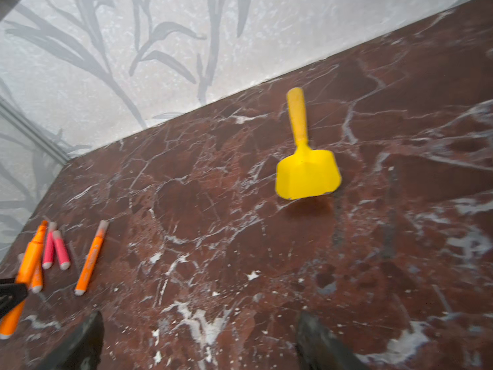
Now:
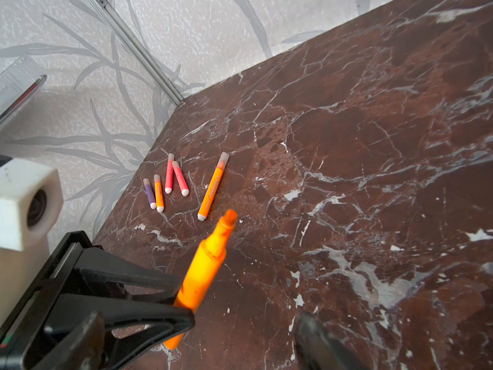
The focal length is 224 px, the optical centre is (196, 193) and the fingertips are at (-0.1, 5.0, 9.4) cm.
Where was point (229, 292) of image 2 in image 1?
[104, 367]
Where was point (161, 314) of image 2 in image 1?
out of view
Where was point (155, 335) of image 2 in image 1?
out of view
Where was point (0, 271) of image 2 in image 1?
out of view
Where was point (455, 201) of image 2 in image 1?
[243, 252]
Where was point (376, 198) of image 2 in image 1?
[205, 254]
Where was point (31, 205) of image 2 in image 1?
out of view
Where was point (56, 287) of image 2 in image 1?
out of view
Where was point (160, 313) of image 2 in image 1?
out of view
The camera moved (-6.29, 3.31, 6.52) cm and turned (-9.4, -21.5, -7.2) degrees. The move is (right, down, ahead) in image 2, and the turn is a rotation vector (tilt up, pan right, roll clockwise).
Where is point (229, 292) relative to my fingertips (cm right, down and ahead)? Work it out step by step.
Same point in image 1: (104, 367)
Lens distortion: small
Without the rotation = (104, 367) rotated by (9.4, 21.5, 7.2) degrees = (182, 298)
Disparity in x = 182 - 229 = -47 px
Pixels from centre = 182 - 196 = -14 px
Depth = (focal length * move right - pixels from centre * move ahead) / disparity = (224 * (-6.29) - (-14) * 6.52) / (-47) = (-1408.96 - (-91.28)) / (-47) = -1317.68 / (-47) = 28.0 cm
Right of the camera ≈ 4.1 cm
Down from the camera ≈ 11.6 cm
Offset = (right, down, depth) - fingertips = (4.1, 11.6, 28.0) - (-0.1, 5.0, 9.4) = (4.2, 6.6, 18.6) cm
Between the fingers? no
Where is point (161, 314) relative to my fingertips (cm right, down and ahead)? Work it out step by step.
Same point in image 1: out of view, so can't triangulate
Depth ≈ 13.3 cm
Right of the camera ≈ -2.1 cm
Down from the camera ≈ 6.7 cm
Offset = (right, down, depth) - fingertips = (-2.1, 6.7, 13.3) - (-0.1, 5.0, 9.4) = (-2.0, 1.7, 3.9) cm
Between the fingers? no
